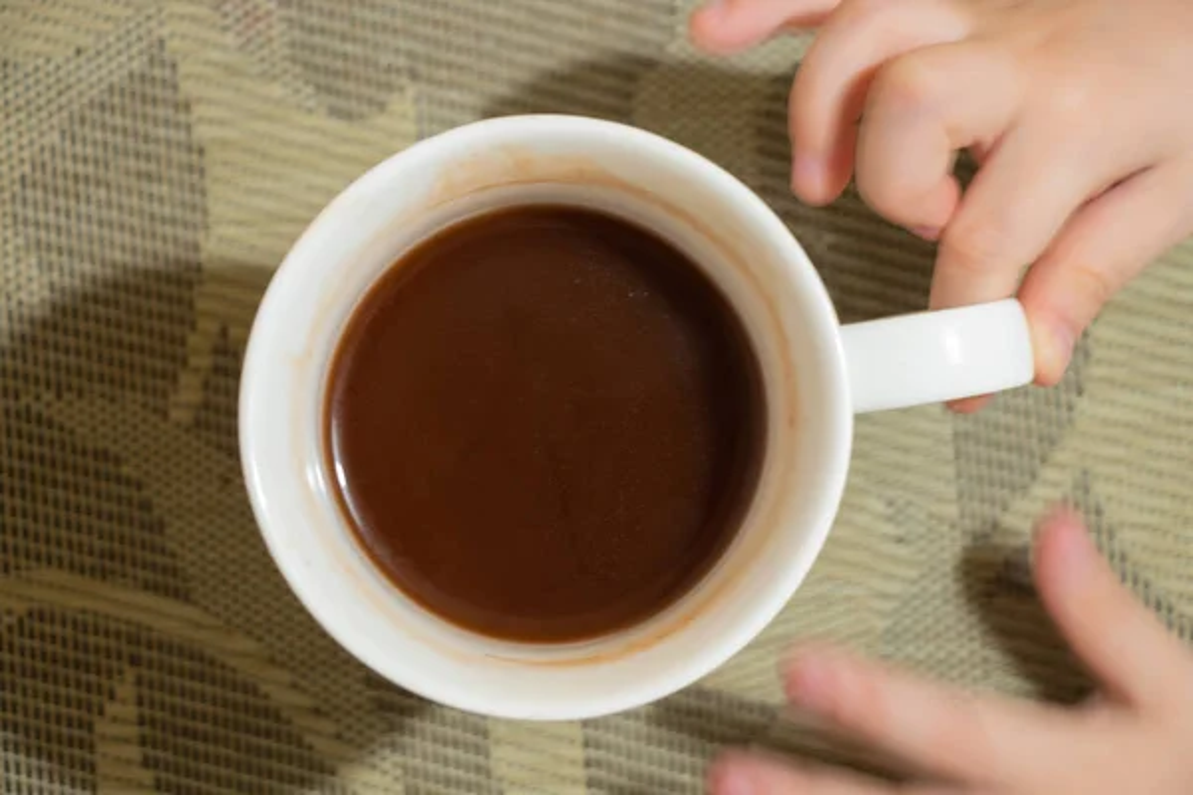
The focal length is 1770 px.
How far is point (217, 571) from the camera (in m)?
0.319
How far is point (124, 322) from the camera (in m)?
0.321
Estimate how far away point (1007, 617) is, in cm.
32.4
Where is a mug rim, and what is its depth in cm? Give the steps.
Location: (430, 682)
Edges: (251, 336), (824, 533)
Span in pixels = sqrt((824 - 251)^2 + (533 - 336)^2) = 606 px
Real span: about 8.5 cm
Distance from the camera = focal length * real span / span in pixels = 1770 * 8.5 / 606 = 24.8 cm
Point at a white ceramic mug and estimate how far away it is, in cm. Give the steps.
Location: (772, 326)
Edges: (241, 452), (1028, 344)
Span in pixels = sqrt((1028 - 241)^2 + (452 - 344)^2) = 794 px
Real span: about 11.4 cm
Distance from the camera = focal length * real span / span in pixels = 1770 * 11.4 / 794 = 25.4 cm
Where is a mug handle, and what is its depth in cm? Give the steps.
Location: (937, 356)
Edges: (848, 370), (1030, 340)
Span in pixels = sqrt((1030 - 848)^2 + (370 - 340)^2) = 184 px
Real span: about 2.6 cm
Distance from the camera = focal length * real span / span in pixels = 1770 * 2.6 / 184 = 25.0 cm
